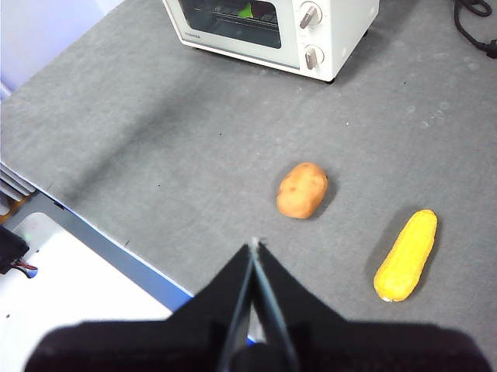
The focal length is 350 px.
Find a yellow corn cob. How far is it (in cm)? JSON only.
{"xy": [405, 254], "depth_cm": 41.9}
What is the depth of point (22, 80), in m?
1.356
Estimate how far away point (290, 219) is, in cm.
52.0
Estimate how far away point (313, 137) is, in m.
0.594
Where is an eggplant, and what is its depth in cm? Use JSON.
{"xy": [246, 12], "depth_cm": 60.0}
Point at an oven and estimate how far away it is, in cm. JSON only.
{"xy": [342, 23], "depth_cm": 56.6}
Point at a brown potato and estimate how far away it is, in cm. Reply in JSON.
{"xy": [302, 190], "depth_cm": 48.0}
